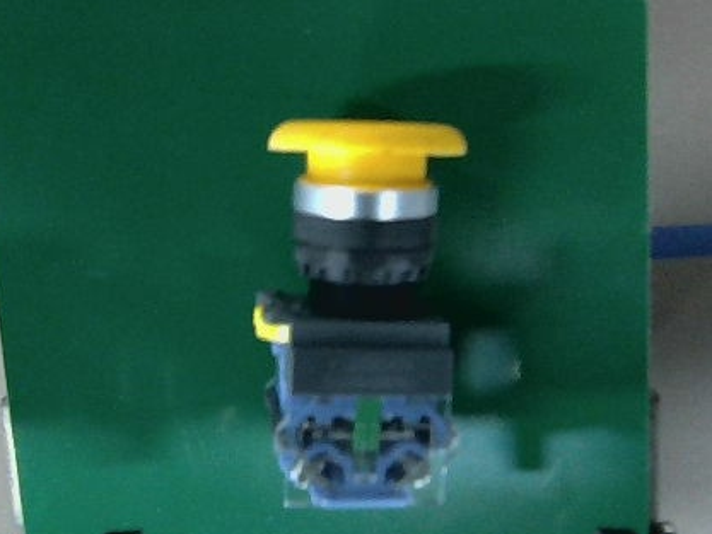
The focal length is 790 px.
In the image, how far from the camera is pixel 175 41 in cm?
17.1

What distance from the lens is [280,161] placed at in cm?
17.5

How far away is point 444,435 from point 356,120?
0.070 m

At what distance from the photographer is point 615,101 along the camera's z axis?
0.173 m

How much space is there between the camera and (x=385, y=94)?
0.173 metres

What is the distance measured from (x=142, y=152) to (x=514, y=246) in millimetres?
86

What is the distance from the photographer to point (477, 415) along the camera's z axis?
0.185 meters

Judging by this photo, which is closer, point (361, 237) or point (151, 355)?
point (361, 237)

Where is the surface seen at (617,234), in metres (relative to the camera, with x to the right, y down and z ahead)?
(0.058, -0.007, 0.178)

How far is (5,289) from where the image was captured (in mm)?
178

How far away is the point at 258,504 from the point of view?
0.188 m

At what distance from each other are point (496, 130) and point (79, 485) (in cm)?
12.8

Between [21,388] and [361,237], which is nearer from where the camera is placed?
[361,237]

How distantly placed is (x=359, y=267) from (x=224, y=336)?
0.144 ft

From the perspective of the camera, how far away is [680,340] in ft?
0.842

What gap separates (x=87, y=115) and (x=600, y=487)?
5.72 inches

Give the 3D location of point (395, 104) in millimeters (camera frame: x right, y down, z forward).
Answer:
(9, -36, 173)

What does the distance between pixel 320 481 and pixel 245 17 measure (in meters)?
0.100

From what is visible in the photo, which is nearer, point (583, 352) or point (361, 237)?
point (361, 237)

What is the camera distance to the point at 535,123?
0.571 ft

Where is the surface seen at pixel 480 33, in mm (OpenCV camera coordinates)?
(27, -50, 171)
